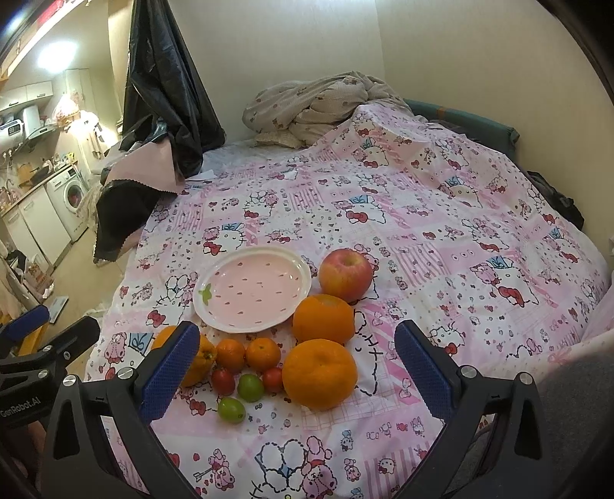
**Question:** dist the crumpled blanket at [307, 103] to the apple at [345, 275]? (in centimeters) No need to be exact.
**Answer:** 99 centimeters

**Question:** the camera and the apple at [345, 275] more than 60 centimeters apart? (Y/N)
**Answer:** N

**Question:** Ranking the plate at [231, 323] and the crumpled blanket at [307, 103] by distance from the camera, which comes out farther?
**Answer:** The crumpled blanket

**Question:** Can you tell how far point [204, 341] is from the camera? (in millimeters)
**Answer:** 252 millimeters

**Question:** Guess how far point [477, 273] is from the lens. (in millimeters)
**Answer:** 326 millimeters

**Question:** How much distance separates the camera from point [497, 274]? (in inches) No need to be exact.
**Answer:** 12 inches

